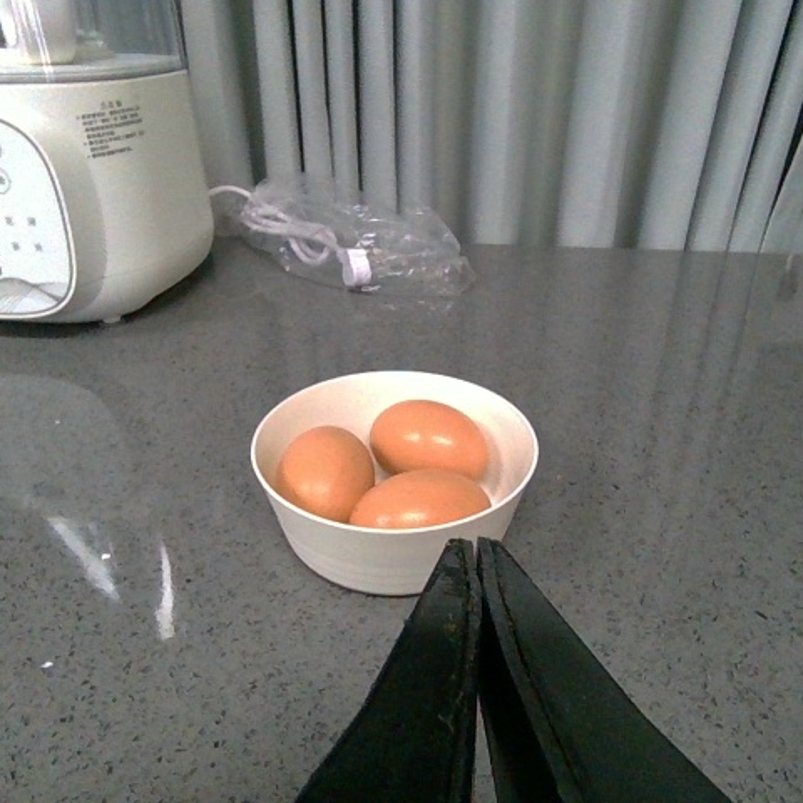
Prompt: How long is the egg at (x=424, y=497)? (Unit: millimeters) A rough figure will do. Don't use digits.
Response: fifty-one millimetres

Prompt: Order the egg at (x=424, y=497) and the white appliance at (x=37, y=183) by distance to the camera: which is closest?
Response: the egg

